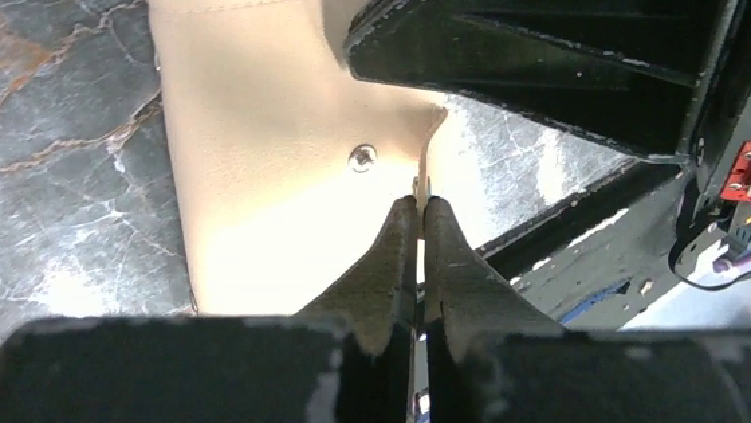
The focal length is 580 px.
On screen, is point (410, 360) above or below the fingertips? below
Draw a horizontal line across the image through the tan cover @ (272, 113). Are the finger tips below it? yes
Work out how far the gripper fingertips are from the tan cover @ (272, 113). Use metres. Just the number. 0.046
